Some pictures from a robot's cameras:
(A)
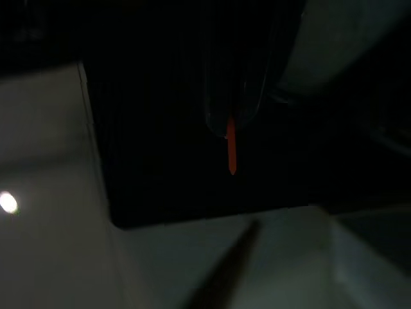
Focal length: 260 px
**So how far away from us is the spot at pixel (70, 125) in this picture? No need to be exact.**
approximately 28 inches

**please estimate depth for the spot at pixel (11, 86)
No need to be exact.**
approximately 29 inches

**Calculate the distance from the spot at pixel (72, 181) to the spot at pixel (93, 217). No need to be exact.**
approximately 5 inches

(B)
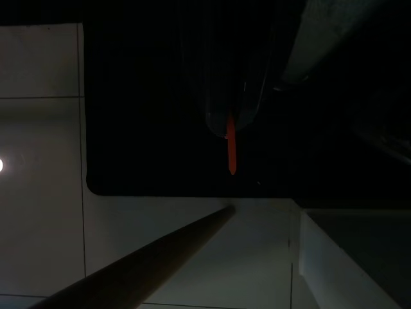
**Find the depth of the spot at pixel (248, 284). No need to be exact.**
approximately 27 inches

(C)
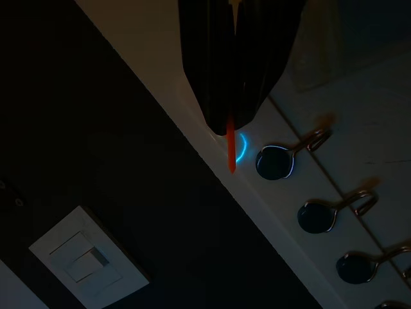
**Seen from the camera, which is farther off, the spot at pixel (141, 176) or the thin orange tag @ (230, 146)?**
the spot at pixel (141, 176)

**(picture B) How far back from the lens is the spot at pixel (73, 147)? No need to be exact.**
approximately 28 inches

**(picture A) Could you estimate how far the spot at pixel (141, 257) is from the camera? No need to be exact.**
approximately 28 inches

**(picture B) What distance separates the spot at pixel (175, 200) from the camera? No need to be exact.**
approximately 27 inches

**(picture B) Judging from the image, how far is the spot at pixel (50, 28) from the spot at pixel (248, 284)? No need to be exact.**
approximately 34 inches

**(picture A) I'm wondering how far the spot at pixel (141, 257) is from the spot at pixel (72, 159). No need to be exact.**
approximately 13 inches

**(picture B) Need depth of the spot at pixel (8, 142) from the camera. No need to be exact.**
approximately 28 inches

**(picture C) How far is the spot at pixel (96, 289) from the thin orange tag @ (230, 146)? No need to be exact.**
approximately 10 inches

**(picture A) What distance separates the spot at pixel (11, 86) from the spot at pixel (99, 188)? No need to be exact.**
approximately 15 inches

